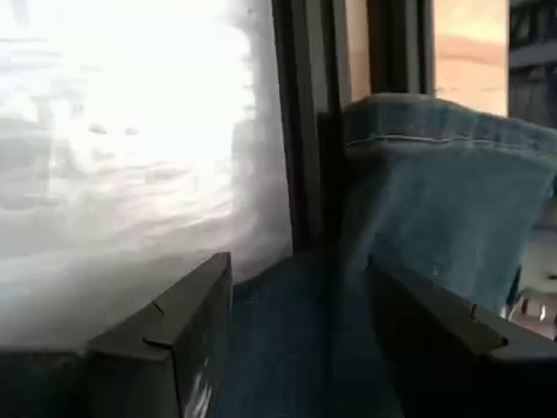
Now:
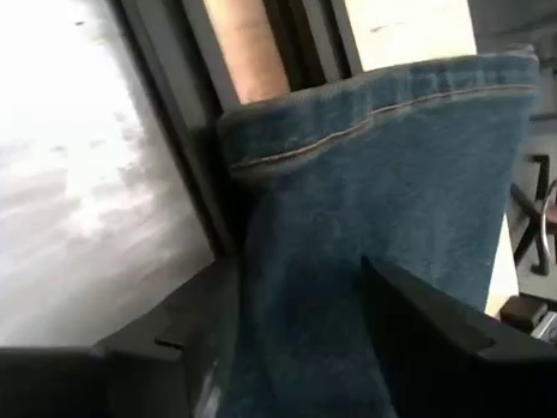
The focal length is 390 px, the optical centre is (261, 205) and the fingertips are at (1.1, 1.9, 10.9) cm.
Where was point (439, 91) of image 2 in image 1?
[494, 140]
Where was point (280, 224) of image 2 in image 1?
[377, 199]
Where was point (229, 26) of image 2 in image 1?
[354, 50]
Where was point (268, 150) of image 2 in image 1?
[391, 130]
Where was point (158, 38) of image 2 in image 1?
[312, 36]
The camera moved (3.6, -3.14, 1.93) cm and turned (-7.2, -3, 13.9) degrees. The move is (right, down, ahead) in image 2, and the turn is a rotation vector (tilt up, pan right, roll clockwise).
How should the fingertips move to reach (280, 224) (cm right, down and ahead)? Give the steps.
Same point in image 1: (377, 199)
Lens distortion: small
With the camera's turn undone = (377, 199) rotated by (7.2, 3, -13.9) degrees = (390, 118)
Shift in x = 390 - 280 = 110 px
Pixels from centre = 390 - 261 = 129 px
Depth = (focal length · move right - pixels from centre · move ahead) / shift = (390 · 3.6 - 129 · 1.93) / 110 = (1404 - 248.97) / 110 = 1155.03 / 110 = 10.5 cm
Right of the camera = (x - centre x) · depth / focal length = (280 - 261) · 10.5 / 390 = 0.5 cm
Down from the camera = (y - centre y) · depth / focal length = (224 - 205) · 10.5 / 390 = 0.5 cm
From the fingertips = (right, down, depth) - fingertips = (0.5, 0.5, 10.5) - (1.1, 1.9, 10.9) = (-0.6, -1.4, -0.4) cm
Is that point where the fingertips would close? maybe
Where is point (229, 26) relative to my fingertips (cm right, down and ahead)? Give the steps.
Same point in image 1: (354, 50)
Lens distortion: small
With the camera's turn undone = (354, 50) rotated by (7.2, 3, -13.9) degrees = (333, -34)
Shift in x = 333 - 229 = 104 px
Pixels from centre = 333 - 261 = 72 px
Depth = (focal length · move right - pixels from centre · move ahead) / shift = (390 · 3.6 - 72 · 1.93) / 104 = (1404 - 138.96) / 104 = 1265.04 / 104 = 12.2 cm
Right of the camera = (x - centre x) · depth / focal length = (229 - 261) · 12.2 / 390 = -1.0 cm
Down from the camera = (y - centre y) · depth / focal length = (26 - 205) · 12.2 / 390 = -5.6 cm
From the fingertips = (right, down, depth) - fingertips = (-1.0, -5.6, 12.2) - (1.1, 1.9, 10.9) = (-2.1, -7.5, 1.3) cm
Is that point where the fingertips would close? no
